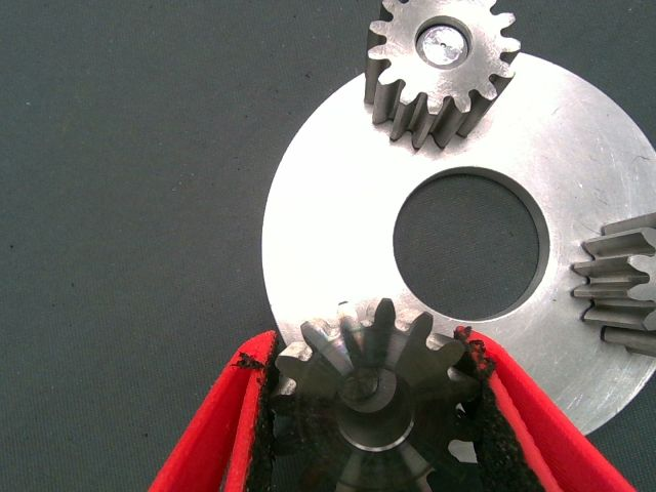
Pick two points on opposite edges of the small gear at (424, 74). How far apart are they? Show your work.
Actual span ≈ 4.2 cm
Endpoints: (366, 74), (513, 74)
Span in pixels = 513 - 366 = 147 px
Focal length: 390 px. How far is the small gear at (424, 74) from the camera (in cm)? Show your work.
Distance from the camera = focal length × actual span / span in pixels = 390 × 4.2 / 147 = 11.1 cm
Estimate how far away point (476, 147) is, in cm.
13.4
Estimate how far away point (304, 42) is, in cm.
14.9
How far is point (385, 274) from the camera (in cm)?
13.1
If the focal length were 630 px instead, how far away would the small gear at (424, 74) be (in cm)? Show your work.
Distance from the camera = focal length × actual span / span in pixels = 630 × 4.2 / 147 = 18.0 cm
